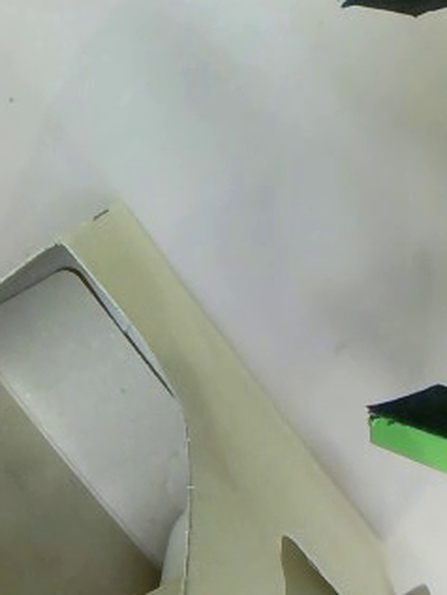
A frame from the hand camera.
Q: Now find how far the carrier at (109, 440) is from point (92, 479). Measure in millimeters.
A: 21 millimeters
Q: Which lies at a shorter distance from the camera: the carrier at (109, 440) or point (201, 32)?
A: Point (201, 32)
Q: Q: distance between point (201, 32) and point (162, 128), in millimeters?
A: 37 millimeters
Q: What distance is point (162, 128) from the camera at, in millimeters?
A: 238 millimeters
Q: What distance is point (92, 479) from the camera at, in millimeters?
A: 279 millimeters
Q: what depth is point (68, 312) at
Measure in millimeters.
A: 259 millimeters
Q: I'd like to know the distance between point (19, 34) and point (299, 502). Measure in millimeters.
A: 192 millimeters
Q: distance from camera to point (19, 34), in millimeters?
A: 231 millimeters
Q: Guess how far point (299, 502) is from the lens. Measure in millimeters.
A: 216 millimeters
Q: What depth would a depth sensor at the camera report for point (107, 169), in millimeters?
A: 243 millimeters
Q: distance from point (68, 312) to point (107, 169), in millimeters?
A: 58 millimeters
